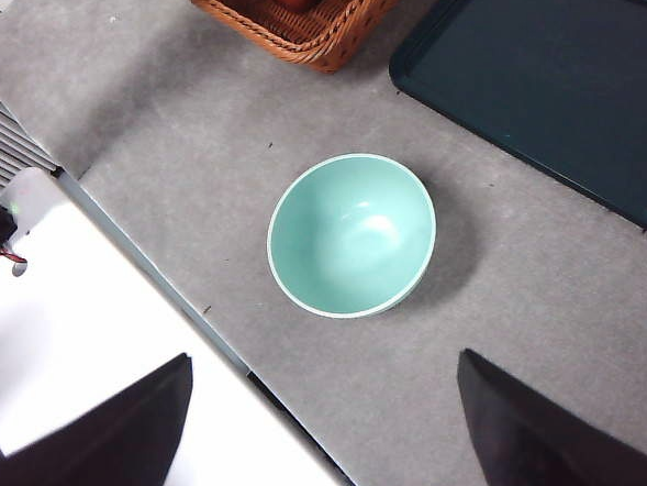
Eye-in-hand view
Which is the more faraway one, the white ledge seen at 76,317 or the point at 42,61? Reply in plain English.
Of the pair the white ledge seen at 76,317 and the point at 42,61, the one farther out is the point at 42,61.
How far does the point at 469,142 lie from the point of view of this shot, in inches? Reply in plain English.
Relative to the camera, the point at 469,142 sits at a depth of 15.5 inches.
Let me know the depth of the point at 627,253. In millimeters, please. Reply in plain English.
The point at 627,253 is at a depth of 329 millimeters.
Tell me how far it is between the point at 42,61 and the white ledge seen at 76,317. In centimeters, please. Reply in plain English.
The vector from the point at 42,61 to the white ledge seen at 76,317 has a length of 34.5 centimeters.
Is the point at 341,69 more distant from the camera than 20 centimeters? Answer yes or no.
Yes
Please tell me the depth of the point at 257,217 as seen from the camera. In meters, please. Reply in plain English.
The distance between the lens and the point at 257,217 is 0.434 meters.
